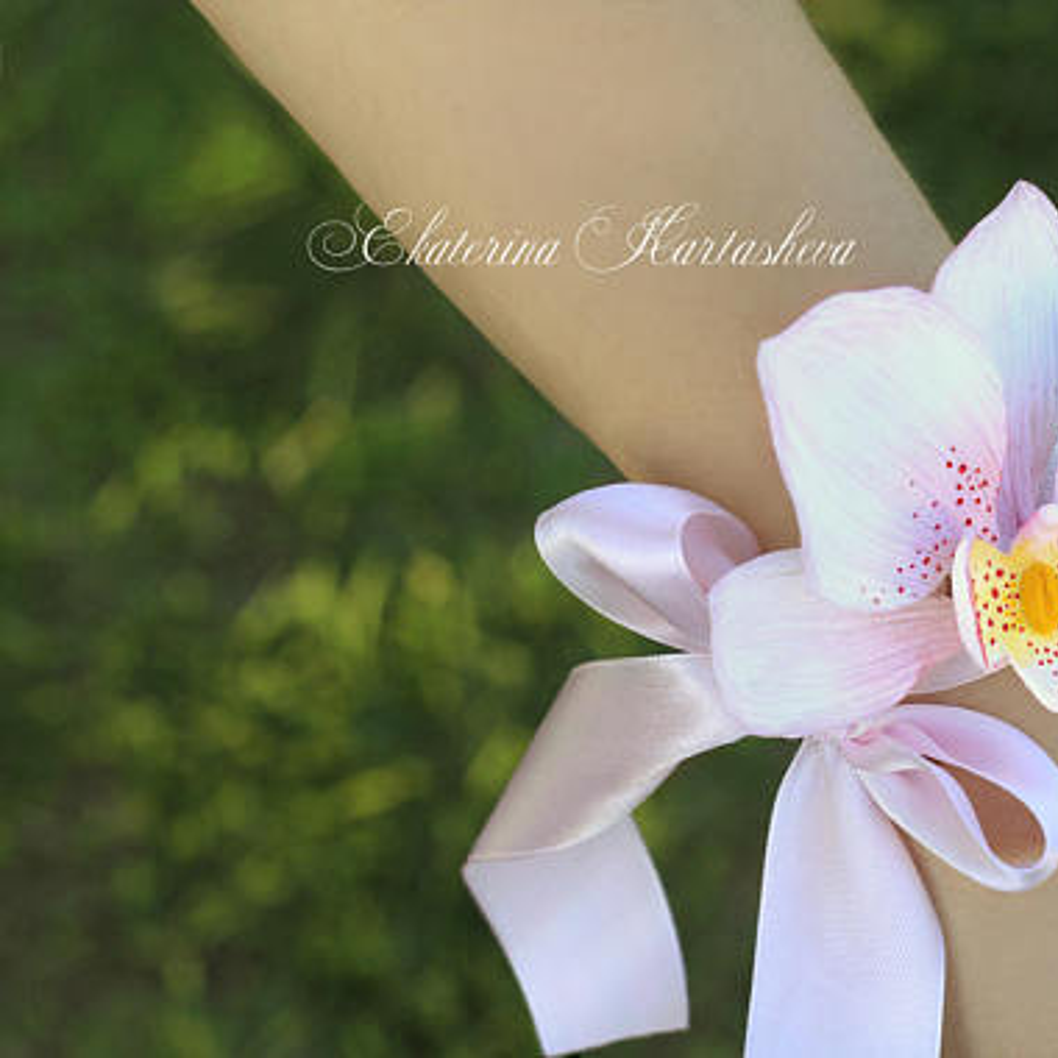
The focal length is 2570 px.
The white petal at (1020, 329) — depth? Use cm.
About 35.8 centimeters

